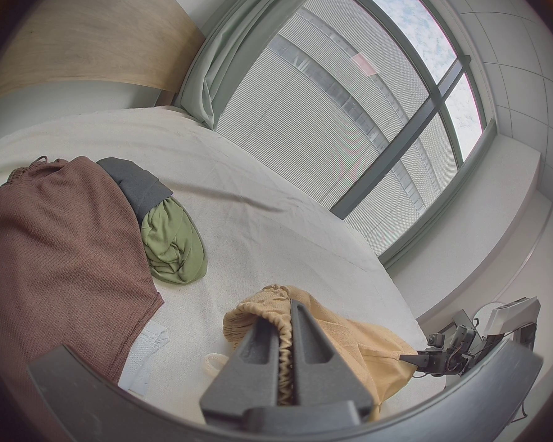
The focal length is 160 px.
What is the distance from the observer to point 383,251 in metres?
1.801

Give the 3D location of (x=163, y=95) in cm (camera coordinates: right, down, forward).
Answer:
(-70.0, -76.7, 70.0)

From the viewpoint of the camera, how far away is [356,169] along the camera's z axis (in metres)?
1.315

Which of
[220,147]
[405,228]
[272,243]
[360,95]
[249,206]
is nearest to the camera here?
[272,243]

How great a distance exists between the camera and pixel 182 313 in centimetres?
17.3

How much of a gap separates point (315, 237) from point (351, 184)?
1.004m

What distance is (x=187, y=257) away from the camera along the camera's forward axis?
8.27 inches

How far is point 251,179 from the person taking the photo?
0.683m

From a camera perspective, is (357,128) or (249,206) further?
(357,128)

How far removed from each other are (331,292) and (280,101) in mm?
1133

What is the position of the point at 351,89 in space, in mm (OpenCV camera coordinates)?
(550, -979, 914)

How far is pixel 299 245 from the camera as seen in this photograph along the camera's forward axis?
51.1 cm

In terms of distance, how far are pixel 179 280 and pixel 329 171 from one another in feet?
4.374

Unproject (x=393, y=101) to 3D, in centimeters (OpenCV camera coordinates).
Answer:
(99.2, -102.4, 97.0)

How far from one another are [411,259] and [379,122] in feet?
5.098

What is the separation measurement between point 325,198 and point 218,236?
1276 millimetres

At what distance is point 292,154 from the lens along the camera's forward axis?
1157 millimetres

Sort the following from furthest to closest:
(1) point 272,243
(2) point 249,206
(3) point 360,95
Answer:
1. (3) point 360,95
2. (2) point 249,206
3. (1) point 272,243

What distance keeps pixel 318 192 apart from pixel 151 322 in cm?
139.8

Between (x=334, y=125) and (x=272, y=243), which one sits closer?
(x=272, y=243)

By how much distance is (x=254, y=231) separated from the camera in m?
0.413

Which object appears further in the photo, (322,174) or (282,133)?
(322,174)

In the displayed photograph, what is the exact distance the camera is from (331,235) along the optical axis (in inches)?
32.68
